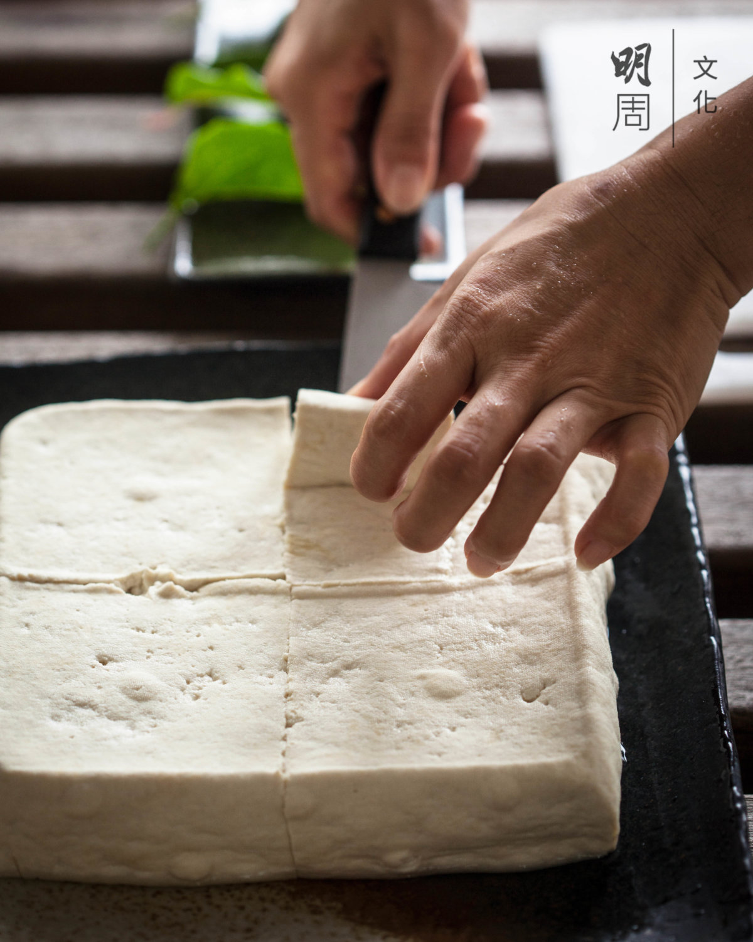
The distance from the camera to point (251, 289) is seven hundred fifty millimetres.
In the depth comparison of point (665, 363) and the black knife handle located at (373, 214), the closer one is point (665, 363).
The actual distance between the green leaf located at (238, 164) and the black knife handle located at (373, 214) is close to one hundred five millimetres.
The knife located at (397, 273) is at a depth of six hundred sixty-seven millimetres.
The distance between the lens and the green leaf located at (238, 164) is seven hundred fifty-seven millimetres.
